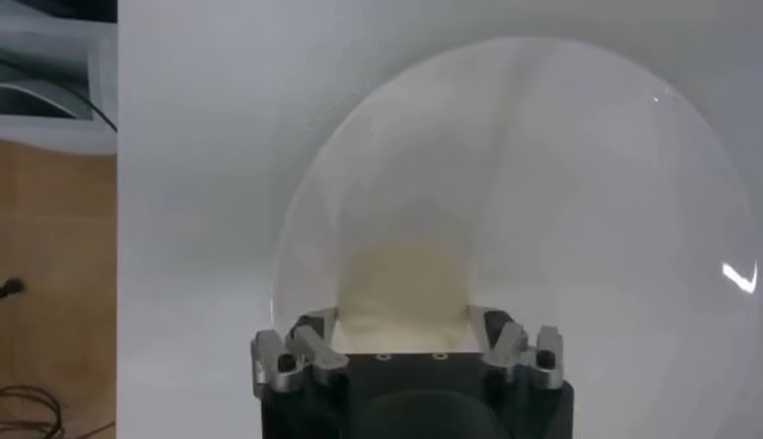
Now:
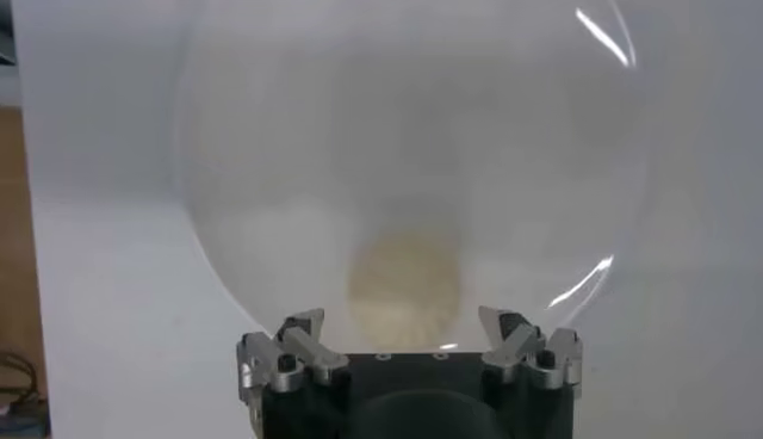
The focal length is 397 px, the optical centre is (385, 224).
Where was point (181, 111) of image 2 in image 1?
[281, 261]
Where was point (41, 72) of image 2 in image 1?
[144, 214]
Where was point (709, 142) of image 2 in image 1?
out of view
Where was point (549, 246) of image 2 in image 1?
[643, 395]
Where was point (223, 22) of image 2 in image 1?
[329, 172]
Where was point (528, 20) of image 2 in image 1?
[635, 168]
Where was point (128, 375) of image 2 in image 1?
out of view
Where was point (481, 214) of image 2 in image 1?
[574, 361]
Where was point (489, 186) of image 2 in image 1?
[584, 333]
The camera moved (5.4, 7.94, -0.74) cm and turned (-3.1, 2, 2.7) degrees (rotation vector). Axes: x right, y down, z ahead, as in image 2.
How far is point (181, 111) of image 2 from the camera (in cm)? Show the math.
In image 1: (281, 261)
Lens distortion: small
With the camera's turn undone = (281, 261) rotated by (3.1, -2, -2.7) degrees = (268, 245)
Parallax in y = 245 - 111 = 134 px
Pixels from centre = 245 - 224 = 21 px
Depth = (focal length * move down - pixels from centre * move ahead) / parallax = (397 * 7.94 - 21 * (-0.74)) / 134 = (3152.18 - (-15.54)) / 134 = 3167.72 / 134 = 23.6 cm
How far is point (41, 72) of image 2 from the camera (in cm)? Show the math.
In image 1: (144, 214)
Lens distortion: small
With the camera's turn undone = (144, 214) rotated by (3.1, -2, -2.7) degrees = (123, 204)
Parallax in y = 204 - 72 = 132 px
Pixels from centre = 204 - 224 = -20 px
Depth = (focal length * move down - pixels from centre * move ahead) / parallax = (397 * 7.94 - (-20) * (-0.74)) / 132 = (3152.18 - 14.8) / 132 = 3137.38 / 132 = 23.8 cm
